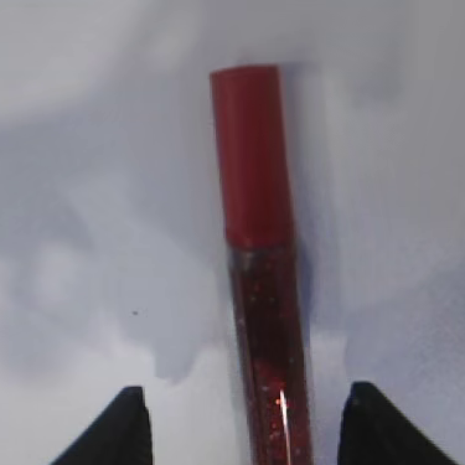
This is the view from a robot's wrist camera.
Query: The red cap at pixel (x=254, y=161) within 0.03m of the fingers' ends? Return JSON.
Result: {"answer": false}
